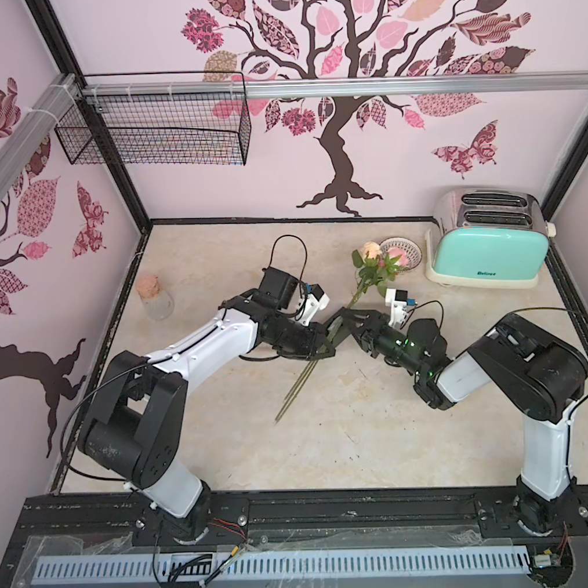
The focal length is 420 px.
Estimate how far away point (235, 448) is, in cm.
83.5
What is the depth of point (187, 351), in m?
0.521
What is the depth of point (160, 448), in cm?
46.1
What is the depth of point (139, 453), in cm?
44.9
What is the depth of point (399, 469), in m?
0.812
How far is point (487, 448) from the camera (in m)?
0.839
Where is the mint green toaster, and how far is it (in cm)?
(479, 246), 100.6 cm
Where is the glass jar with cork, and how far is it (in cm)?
(158, 304), 98.8 cm
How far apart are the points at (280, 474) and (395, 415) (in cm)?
25.7
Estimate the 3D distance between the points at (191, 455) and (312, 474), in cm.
24.4
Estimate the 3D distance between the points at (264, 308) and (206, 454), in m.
0.374
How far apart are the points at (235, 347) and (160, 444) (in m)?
0.167
